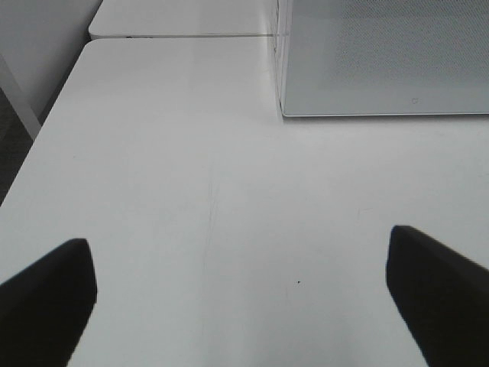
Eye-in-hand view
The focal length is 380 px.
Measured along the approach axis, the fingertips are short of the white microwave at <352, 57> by 14.6 inches.
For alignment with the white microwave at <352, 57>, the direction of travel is right.
